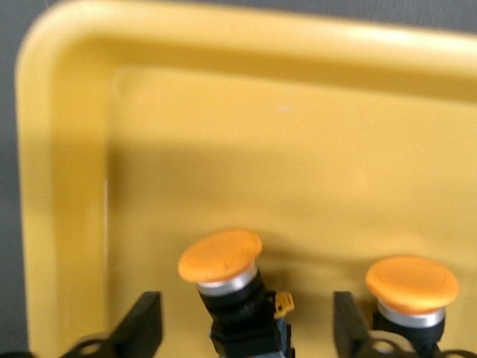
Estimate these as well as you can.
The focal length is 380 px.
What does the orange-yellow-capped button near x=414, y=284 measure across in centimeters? 3.8 cm
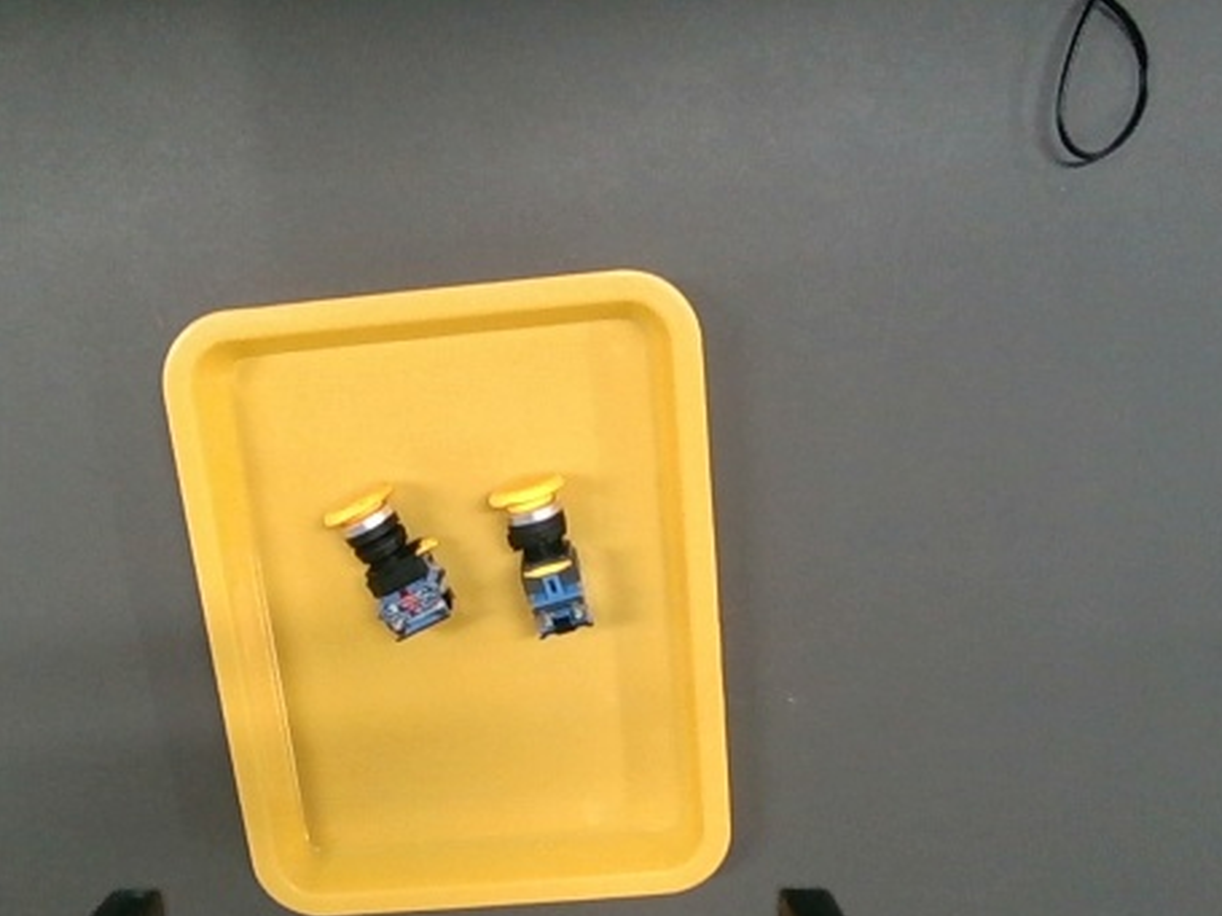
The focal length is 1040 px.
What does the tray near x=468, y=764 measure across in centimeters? 26.2 cm
